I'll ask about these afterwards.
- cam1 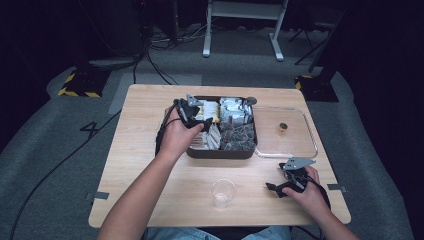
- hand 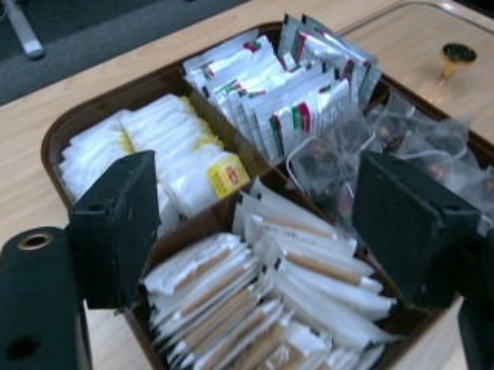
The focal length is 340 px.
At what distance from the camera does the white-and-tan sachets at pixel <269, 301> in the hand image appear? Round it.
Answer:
About 0.18 metres.
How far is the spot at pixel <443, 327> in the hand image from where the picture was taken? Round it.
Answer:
About 0.23 metres.
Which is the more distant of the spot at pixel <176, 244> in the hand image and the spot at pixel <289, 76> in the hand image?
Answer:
The spot at pixel <289, 76> in the hand image.
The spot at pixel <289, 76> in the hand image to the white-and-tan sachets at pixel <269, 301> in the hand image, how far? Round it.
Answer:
About 0.17 metres.
